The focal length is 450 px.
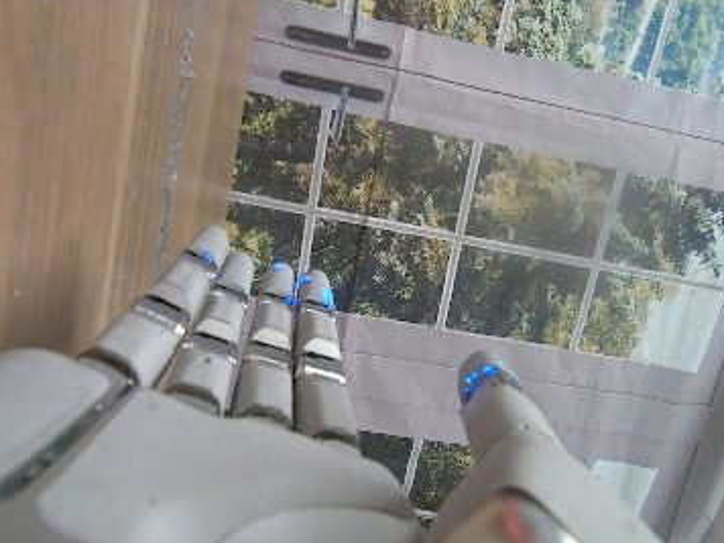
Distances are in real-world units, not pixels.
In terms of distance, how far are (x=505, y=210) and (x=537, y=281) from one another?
0.102 meters

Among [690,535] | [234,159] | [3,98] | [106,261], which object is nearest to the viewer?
[3,98]

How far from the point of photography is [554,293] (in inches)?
25.16

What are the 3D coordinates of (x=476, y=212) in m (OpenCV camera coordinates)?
(0.147, -0.068, 0.610)

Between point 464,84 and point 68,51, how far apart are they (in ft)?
1.637

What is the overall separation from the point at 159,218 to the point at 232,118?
0.232 m

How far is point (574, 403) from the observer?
2.188ft

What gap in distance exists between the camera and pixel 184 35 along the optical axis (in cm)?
29.2

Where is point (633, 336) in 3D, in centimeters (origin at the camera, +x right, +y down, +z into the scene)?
(37.9, 8.7, 66.3)

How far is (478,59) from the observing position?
1.922 ft

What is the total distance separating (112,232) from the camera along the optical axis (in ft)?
0.749

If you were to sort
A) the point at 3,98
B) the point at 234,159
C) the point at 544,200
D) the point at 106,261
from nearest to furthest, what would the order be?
the point at 3,98, the point at 106,261, the point at 234,159, the point at 544,200

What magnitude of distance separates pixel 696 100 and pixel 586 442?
443 mm

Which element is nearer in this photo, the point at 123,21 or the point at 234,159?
the point at 123,21

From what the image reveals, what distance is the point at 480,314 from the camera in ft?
2.063

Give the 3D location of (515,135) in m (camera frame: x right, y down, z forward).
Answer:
(0.191, -0.156, 0.604)

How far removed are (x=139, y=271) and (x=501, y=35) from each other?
50.6 centimetres

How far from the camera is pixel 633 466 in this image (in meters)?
0.695

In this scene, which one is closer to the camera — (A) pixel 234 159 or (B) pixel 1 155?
(B) pixel 1 155

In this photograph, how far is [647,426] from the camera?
0.687 meters

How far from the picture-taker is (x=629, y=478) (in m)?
0.697

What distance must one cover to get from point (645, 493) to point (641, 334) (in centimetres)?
23.8

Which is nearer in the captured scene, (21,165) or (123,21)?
(21,165)
